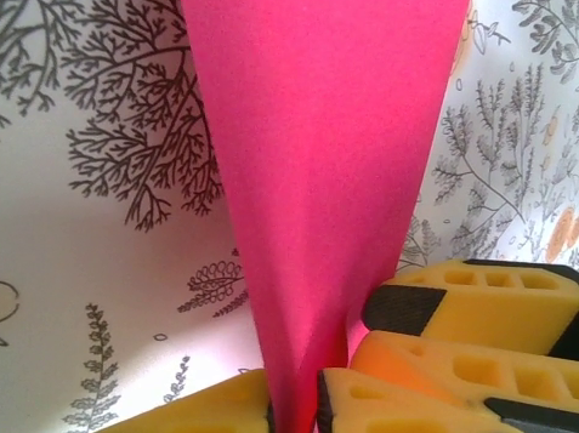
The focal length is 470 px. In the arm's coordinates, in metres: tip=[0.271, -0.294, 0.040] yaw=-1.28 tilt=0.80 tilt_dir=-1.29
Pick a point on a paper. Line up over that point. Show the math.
Paper: pixel (324, 29)
Going straight down, the gripper lands at: (295, 384)
Error right in the picture ~ 0.022 m
Error up in the picture ~ 0.064 m
Picture right, in the arm's axes = (cos(yaw), sin(yaw)) = (cos(-1.28), sin(-1.28)) = (0.287, -0.958)
Picture up, in the arm's axes = (-sin(yaw), cos(yaw)) = (0.958, 0.287)
Move = error right * picture right + error up * picture up = 0.022 * (0.287, -0.958) + 0.064 * (0.958, 0.287) = (0.068, -0.003) m
Goal = tip + move = (0.271, -0.294) + (0.068, -0.003) = (0.339, -0.297) m
Length of the move = sqrt(0.068**2 + (-0.003)**2) = 0.068 m
Lined up before moving (within 0.02 m)? 0.068 >= 0.02, so no
